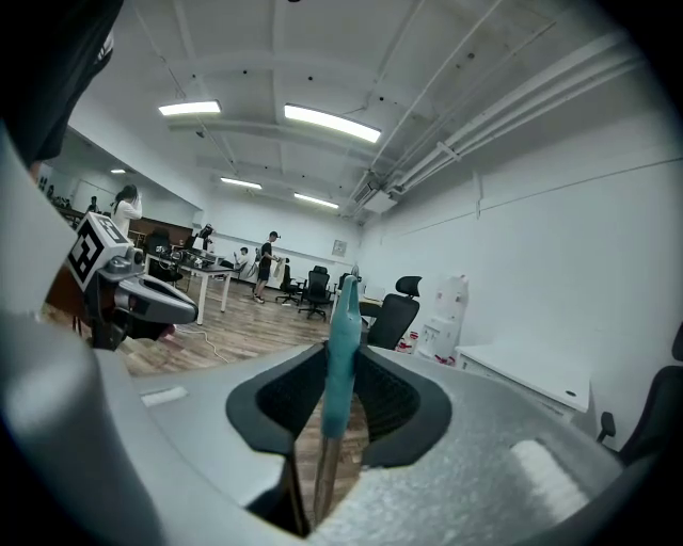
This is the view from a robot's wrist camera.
Check whether the handle at [342, 325] lies at a greater depth than the surface at [235, 306]. Return a boolean. -> false
what is distance of the surface at [319, 256] to the camera -> approximately 5.31 m
What's the z-distance of the surface at [200, 190] from the camera? -> approximately 3.83 m
Which is at a greater distance from the camera, the surface at [216, 172] or the surface at [449, 190]? -> the surface at [216, 172]
